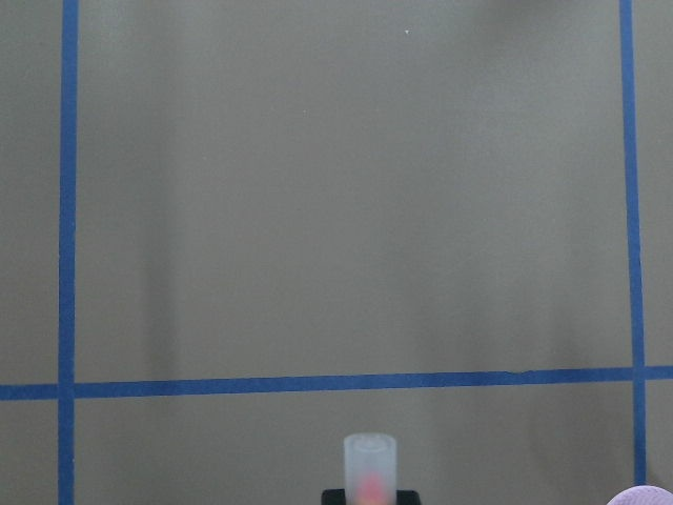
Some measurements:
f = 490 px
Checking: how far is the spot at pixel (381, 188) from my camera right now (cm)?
That's 34.4 cm.
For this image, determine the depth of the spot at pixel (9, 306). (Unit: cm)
Approximately 31.6 cm.
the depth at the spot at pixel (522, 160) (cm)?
35.5 cm or so.
